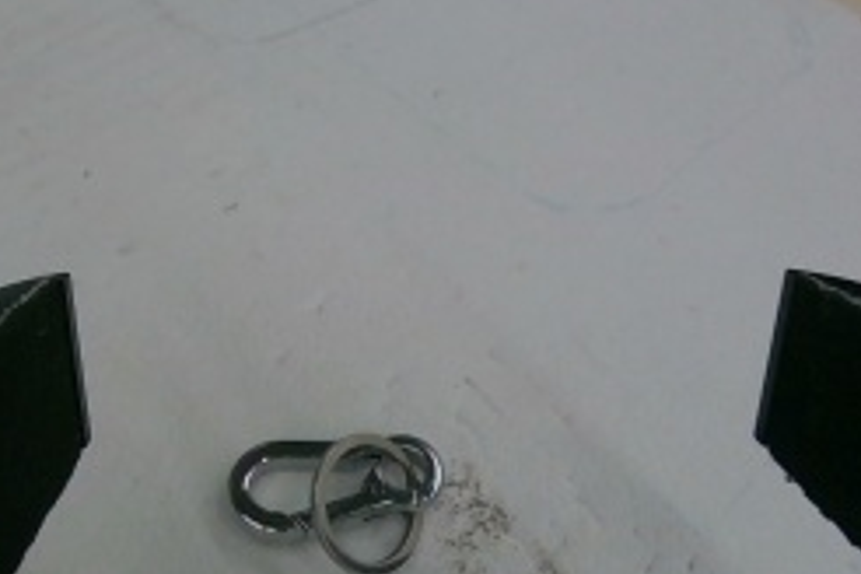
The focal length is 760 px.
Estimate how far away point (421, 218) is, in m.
0.227
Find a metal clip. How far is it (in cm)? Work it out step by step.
Pixel: (383, 498)
Opposite edges: (232, 504), (432, 504)
Size in pixels = 432 - 232 = 200 px
Actual size ~ 4.4 cm
Distance from the camera = focal length * actual size / size in pixels = 760 * 4.4 / 200 = 16.7 cm
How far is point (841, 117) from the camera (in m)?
0.277
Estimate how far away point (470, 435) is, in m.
0.185
